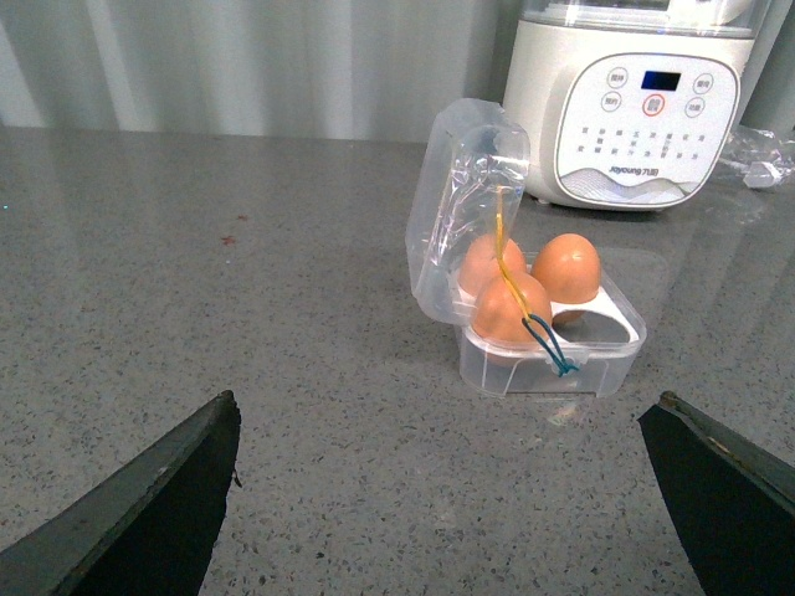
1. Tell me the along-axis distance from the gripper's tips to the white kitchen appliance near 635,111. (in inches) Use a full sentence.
Looking down the gripper's axis, the fingertips are behind the white kitchen appliance near 635,111 by 14.8 inches.
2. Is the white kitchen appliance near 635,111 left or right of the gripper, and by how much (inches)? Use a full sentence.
The lateral offset of the white kitchen appliance near 635,111 from the gripper fingertips is 7.8 inches to the right.
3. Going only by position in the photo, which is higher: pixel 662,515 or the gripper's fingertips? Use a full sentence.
The gripper's fingertips are higher in the photo.
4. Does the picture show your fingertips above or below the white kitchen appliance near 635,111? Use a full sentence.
In the picture, the fingertips are below the white kitchen appliance near 635,111.
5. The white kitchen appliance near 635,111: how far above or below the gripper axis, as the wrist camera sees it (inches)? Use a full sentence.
Looking through the wrist camera, the vertical separation between the gripper's forward line and the white kitchen appliance near 635,111 is 0.1 inches up.
